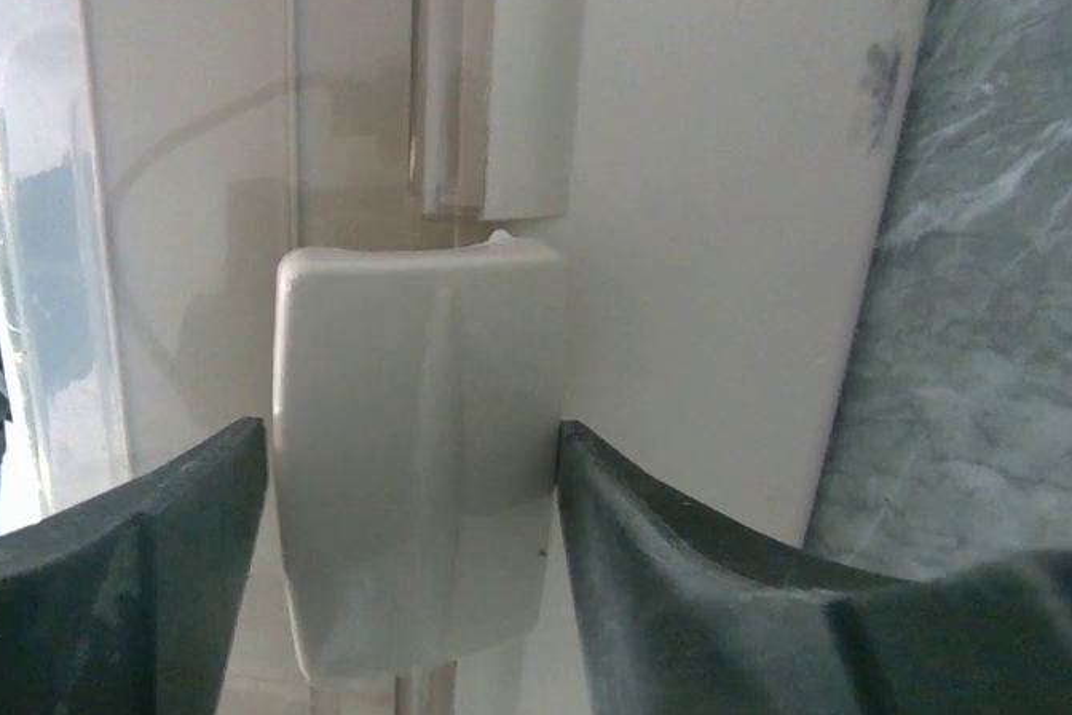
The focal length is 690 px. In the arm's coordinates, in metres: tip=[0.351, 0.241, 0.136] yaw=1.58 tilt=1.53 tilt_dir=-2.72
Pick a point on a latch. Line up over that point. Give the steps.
Latch: at (417, 460)
Where the gripper would land: (932, 440)
Offset right in the image ≈ 0.020 m, after correcting for the viewing angle (in raw pixels, the point is left of the landing spot)
Offset up in the image ≈ -0.008 m
Image right, in the arm's axes = (cos(yaw), sin(yaw)) = (cos(1.58), sin(1.58)) = (-0.009, 1.000)
Image up, in the arm's axes = (-sin(yaw), cos(yaw)) = (-1.000, -0.009)
Move = offset right × image right + offset up × image up = 0.020 × (-0.009, 1.000) + (-0.008) × (-1.000, -0.009) = (0.008, 0.020) m
New position = tip + move = (0.351, 0.241) + (0.008, 0.020) = (0.359, 0.261) m
Distance to move = √(0.008² + 0.020²) = 0.022 m
Lined up before the move (within 0.02 m)? 0.022 ≥ 0.02, so no
